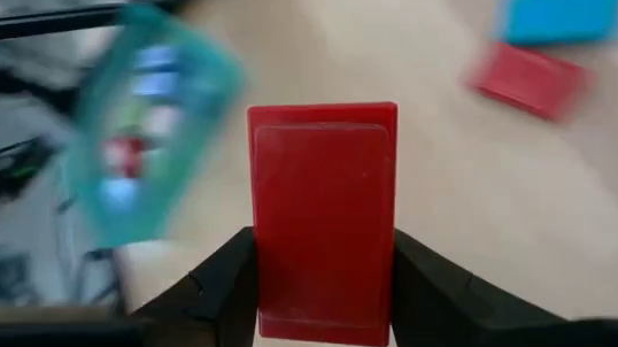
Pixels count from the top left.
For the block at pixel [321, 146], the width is 0.032m.
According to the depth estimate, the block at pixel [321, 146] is 0.085m from the camera.
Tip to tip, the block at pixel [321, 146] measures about 0.058m.
